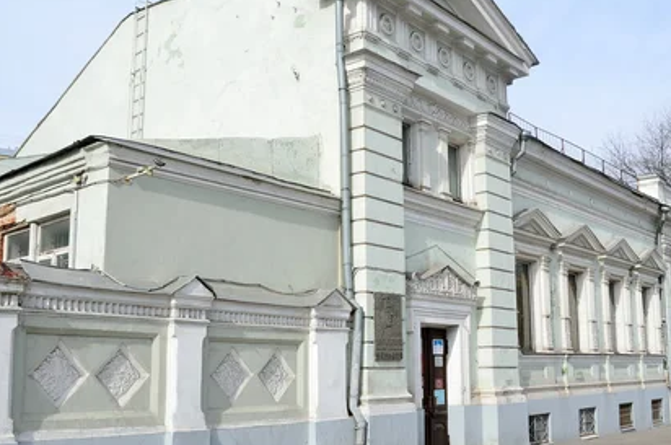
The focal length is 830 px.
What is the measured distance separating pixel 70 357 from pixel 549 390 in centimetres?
1108

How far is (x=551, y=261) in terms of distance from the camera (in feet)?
58.4

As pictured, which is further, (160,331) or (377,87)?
(377,87)

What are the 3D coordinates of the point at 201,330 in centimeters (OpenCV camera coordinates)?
(-154, 123, 948)

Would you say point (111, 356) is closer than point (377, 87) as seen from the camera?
Yes

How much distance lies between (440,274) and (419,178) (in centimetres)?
162

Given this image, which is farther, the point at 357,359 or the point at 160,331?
the point at 357,359

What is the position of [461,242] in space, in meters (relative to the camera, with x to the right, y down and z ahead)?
(2.21, 0.34, 14.58)

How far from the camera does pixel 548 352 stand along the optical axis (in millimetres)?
16872

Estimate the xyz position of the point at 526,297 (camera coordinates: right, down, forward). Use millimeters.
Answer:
(3955, 1549, 17203)

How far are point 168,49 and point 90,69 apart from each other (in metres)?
3.00

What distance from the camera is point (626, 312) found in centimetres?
2111

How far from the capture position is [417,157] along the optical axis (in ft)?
45.3

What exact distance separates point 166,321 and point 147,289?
1.41 ft

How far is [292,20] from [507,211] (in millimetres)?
5434

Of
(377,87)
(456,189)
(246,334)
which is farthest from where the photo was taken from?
(456,189)

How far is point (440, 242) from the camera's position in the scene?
1400 cm

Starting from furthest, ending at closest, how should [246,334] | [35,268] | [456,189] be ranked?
[456,189]
[246,334]
[35,268]

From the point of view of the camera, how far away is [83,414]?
330 inches

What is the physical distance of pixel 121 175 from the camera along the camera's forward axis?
375 inches

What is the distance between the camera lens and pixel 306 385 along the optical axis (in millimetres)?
11000

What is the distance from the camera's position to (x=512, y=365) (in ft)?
48.8

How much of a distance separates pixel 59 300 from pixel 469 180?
881cm
